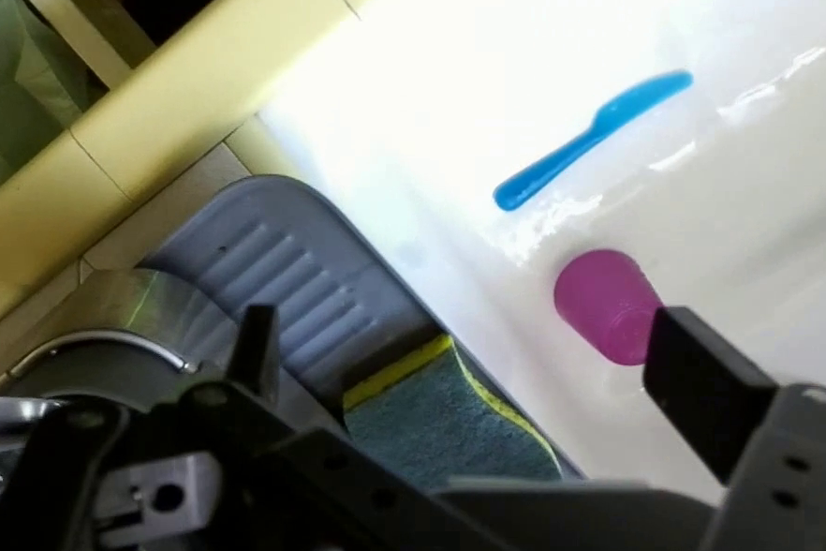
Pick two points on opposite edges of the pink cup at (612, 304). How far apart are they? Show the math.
Real size ≈ 7.0 cm
Edges: (583, 337), (642, 272)
Apparent size = sqrt((642 - 583)^2 + (337 - 272)^2) = 88 px
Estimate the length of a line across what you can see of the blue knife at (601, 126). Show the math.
Real size ≈ 17.2 cm
Edges: (495, 202), (683, 69)
Apparent size = sqrt((683 - 495)^2 + (202 - 69)^2) = 230 px
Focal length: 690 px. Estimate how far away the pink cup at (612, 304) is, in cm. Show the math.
Distance = focal length * real size / apparent size = 690 * 7.0 / 88 = 54.9 cm
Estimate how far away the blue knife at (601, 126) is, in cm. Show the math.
Distance = focal length * real size / apparent size = 690 * 17.2 / 230 = 51.6 cm
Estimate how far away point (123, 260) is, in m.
0.392
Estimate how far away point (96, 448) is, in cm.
10.0
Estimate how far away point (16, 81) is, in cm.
47.0
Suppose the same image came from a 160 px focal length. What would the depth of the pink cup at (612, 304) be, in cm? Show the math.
Distance = focal length * real size / apparent size = 160 * 7.0 / 88 = 12.7 cm
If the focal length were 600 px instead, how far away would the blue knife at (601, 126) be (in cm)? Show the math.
Distance = focal length * real size / apparent size = 600 * 17.2 / 230 = 44.9 cm
